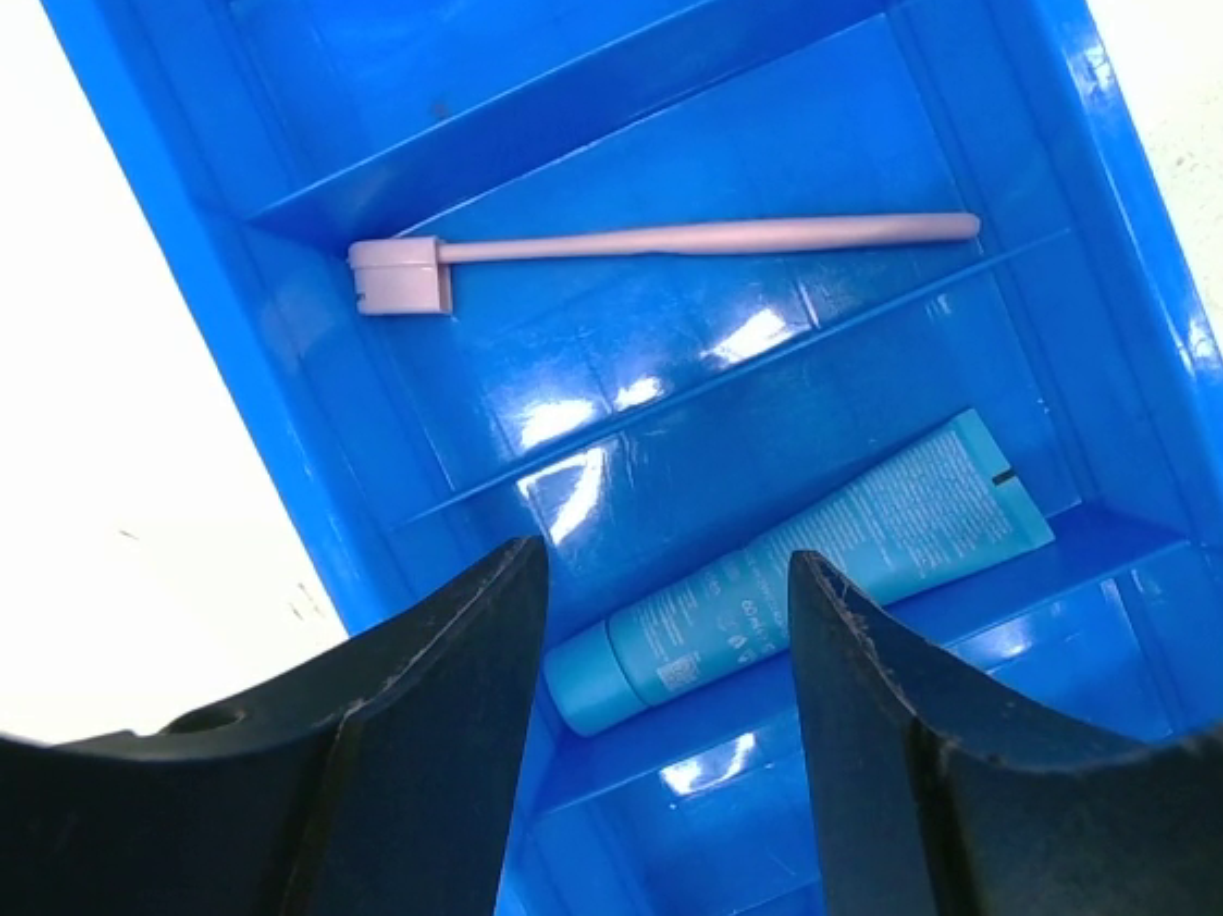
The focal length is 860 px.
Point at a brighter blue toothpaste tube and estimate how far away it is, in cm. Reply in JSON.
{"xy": [941, 512], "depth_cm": 24.8}
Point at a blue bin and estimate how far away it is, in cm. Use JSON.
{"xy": [307, 96], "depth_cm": 25.4}
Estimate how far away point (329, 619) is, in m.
0.277
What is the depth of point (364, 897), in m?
0.072
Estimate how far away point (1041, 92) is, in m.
0.185
